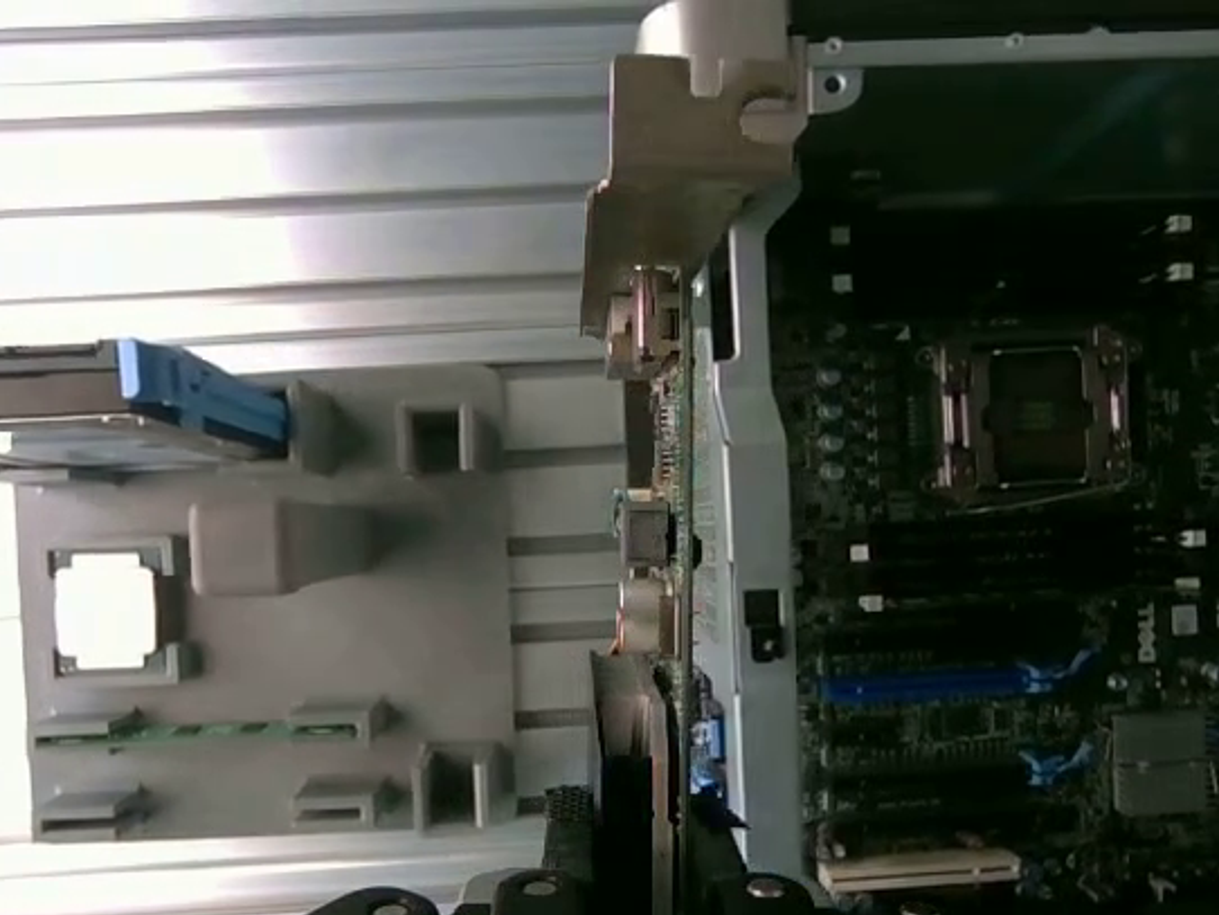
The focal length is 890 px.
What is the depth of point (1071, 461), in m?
0.391
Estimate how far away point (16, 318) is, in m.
0.401
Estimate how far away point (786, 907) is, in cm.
10.2
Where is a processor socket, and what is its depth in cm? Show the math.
Location: (1031, 403)
Edges: (938, 419), (1127, 406)
Size in the image = √((1127 - 938)² + (419 - 406)²) = 189 px
Physical size ≈ 8.6 cm
Depth = focal length · physical size / size in the image = 890 · 8.6 / 189 = 40.5 cm
